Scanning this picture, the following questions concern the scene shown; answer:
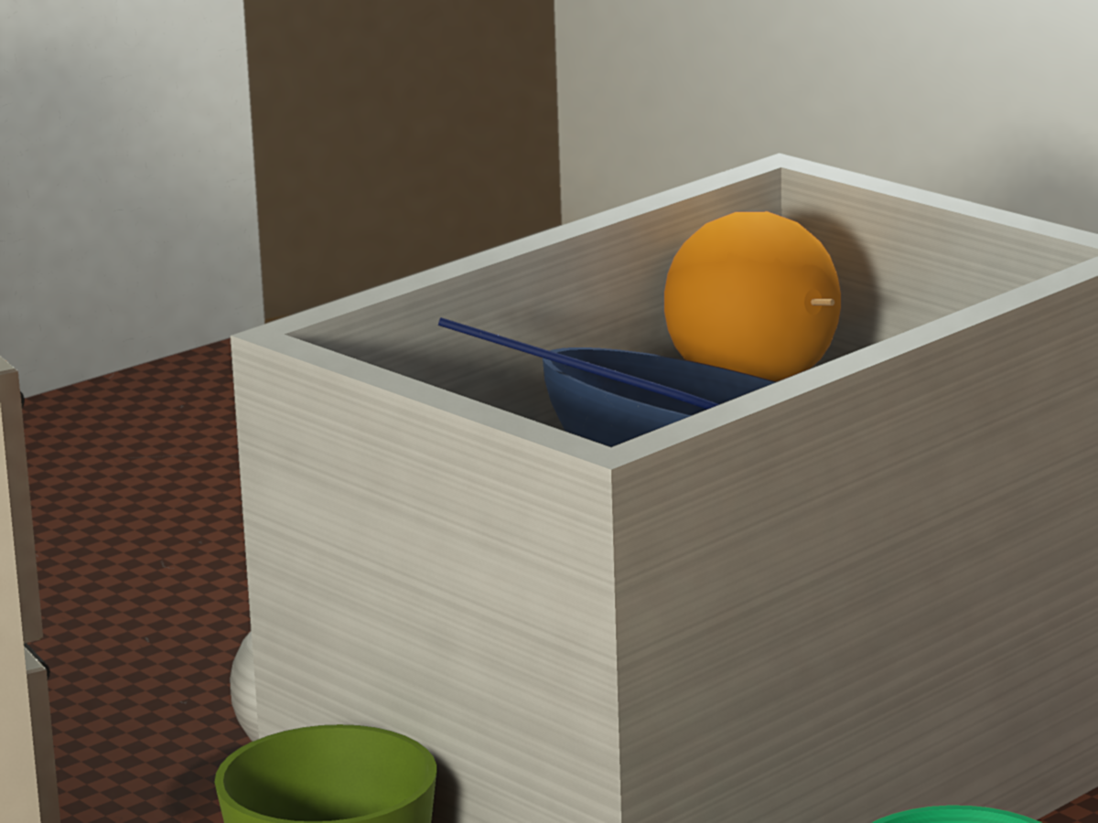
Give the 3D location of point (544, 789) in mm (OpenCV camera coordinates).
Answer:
(-1, 134, 1241)

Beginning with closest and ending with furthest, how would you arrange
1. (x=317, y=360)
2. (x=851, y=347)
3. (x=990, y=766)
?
(x=317, y=360) < (x=990, y=766) < (x=851, y=347)

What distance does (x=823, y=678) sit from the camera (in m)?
1.275

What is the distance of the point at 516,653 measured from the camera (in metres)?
1.232

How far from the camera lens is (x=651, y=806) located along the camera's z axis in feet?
4.018

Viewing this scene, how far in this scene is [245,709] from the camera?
1.435 metres

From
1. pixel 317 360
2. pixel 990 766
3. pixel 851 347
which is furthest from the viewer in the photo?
pixel 851 347

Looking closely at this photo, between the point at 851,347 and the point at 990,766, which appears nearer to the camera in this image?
the point at 990,766

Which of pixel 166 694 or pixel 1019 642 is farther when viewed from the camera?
pixel 166 694

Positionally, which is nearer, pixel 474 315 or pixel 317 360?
pixel 317 360

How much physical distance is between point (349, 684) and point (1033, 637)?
0.877 feet

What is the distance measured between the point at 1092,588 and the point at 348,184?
2.628 meters

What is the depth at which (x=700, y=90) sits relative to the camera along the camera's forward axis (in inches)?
78.28

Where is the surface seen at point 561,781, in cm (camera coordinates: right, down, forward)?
(0.4, 13.0, 123.3)

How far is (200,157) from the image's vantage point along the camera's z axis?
1910 mm

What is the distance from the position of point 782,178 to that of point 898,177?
0.413m

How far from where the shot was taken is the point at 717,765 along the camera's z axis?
1.245 metres

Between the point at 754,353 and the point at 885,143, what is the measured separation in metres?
0.509

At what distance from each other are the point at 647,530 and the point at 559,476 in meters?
0.035

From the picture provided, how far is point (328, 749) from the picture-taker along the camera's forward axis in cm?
130.2

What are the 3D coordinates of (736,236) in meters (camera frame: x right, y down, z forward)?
(0.075, -0.070, 1.400)

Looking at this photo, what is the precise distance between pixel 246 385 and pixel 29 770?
0.162 m

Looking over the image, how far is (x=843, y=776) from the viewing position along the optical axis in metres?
1.298
